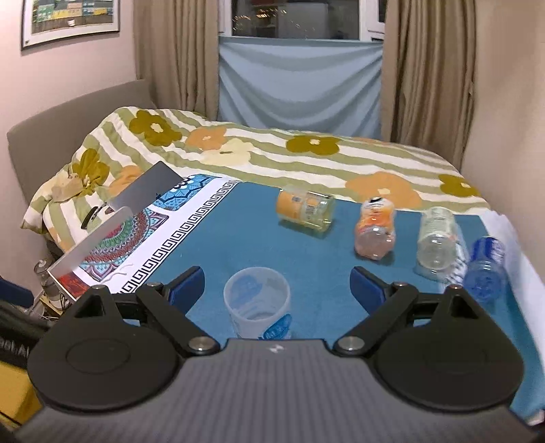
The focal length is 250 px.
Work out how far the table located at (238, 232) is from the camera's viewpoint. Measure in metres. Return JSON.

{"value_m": 0.41}

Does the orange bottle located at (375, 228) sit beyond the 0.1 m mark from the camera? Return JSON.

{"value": true}

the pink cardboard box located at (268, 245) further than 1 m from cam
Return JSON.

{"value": null}

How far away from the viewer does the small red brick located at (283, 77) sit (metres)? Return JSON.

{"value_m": null}

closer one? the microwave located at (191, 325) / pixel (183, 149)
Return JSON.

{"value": null}

